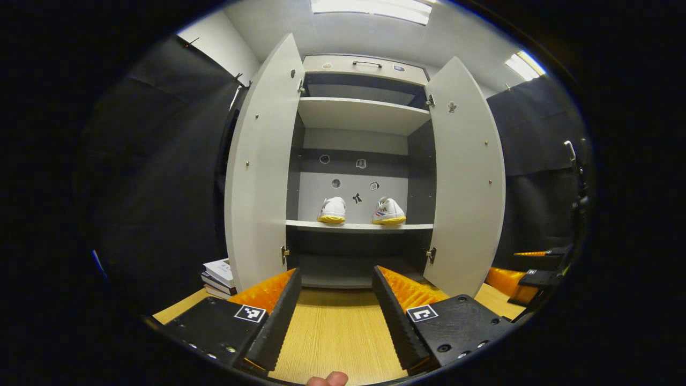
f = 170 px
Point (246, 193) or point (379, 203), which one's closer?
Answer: point (246, 193)
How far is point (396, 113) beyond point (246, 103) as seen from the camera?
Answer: 315 millimetres
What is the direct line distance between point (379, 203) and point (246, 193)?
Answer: 385 millimetres
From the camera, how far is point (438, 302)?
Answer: 66 millimetres
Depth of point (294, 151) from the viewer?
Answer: 554 millimetres
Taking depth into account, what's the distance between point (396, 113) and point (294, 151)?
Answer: 394 millimetres
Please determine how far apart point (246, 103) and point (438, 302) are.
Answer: 342 millimetres
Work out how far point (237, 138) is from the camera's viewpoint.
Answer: 199 millimetres
